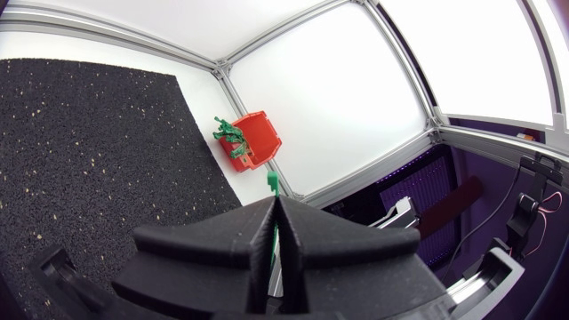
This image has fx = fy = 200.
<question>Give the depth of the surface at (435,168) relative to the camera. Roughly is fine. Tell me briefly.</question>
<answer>I'd say 2207mm.</answer>
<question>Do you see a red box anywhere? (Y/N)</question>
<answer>Y</answer>
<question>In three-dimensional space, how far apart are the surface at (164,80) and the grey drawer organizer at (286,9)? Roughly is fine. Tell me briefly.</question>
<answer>I can't see the grey drawer organizer here.</answer>
